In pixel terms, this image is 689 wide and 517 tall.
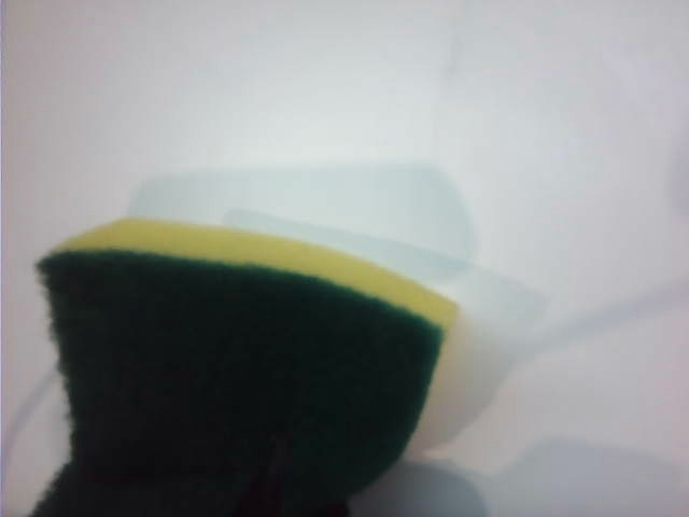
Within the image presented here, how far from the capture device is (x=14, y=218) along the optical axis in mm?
132

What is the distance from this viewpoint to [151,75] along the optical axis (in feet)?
0.393

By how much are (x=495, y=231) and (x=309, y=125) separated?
0.045 metres

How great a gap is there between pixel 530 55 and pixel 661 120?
0.025 meters

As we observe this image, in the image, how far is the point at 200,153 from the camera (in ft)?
0.371

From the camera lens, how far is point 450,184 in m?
0.094

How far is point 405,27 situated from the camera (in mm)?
99

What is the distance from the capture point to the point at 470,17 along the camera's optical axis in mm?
95

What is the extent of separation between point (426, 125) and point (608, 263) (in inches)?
1.63

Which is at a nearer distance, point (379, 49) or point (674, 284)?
point (674, 284)

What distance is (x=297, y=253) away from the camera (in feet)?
0.337

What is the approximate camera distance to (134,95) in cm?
12.1

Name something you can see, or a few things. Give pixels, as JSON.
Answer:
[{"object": "sponge", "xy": [249, 357]}]

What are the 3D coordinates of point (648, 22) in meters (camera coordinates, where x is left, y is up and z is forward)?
(-0.051, 0.040, 0.084)

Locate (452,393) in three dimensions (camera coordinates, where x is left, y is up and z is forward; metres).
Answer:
(-0.019, -0.025, 0.091)

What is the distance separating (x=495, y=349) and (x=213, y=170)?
72 millimetres
